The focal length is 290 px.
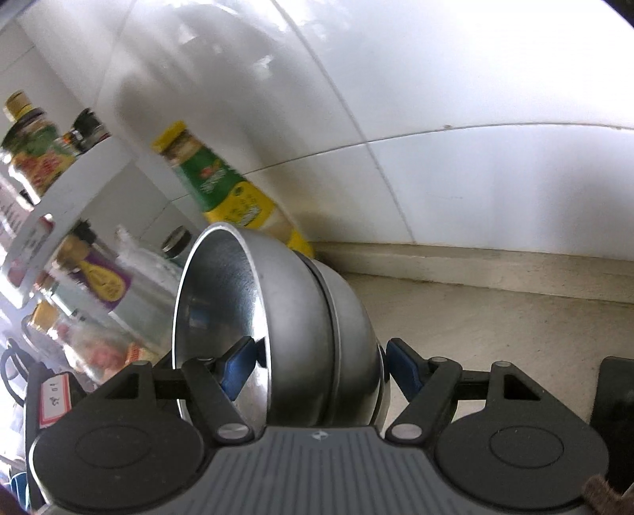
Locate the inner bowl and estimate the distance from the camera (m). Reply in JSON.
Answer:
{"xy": [293, 309], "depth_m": 0.092}

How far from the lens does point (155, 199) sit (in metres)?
0.484

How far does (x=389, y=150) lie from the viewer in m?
0.215

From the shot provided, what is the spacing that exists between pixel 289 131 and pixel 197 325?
18.5 cm

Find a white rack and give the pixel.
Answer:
(59, 189)

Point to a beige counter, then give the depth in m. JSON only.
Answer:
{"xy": [495, 317], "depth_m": 0.240}

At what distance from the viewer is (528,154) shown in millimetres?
151

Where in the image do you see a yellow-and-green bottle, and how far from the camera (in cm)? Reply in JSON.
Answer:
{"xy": [233, 201], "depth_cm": 26.1}

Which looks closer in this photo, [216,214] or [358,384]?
[358,384]

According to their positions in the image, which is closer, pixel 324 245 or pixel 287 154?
pixel 287 154

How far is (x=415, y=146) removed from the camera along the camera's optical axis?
0.656 feet

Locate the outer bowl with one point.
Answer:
(354, 329)

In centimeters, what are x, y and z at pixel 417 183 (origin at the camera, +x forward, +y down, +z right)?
(22.8, -7.6, 8.0)

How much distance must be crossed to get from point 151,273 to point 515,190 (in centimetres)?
35.1

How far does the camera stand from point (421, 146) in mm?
196

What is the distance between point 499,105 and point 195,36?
0.812 ft

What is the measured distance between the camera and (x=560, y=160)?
137mm

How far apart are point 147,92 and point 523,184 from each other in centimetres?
39.8

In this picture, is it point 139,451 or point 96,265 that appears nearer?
point 139,451

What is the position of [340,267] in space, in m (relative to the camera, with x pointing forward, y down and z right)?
(0.374, -0.010, 0.026)

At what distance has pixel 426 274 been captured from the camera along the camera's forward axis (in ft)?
0.983

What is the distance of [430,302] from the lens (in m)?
0.290
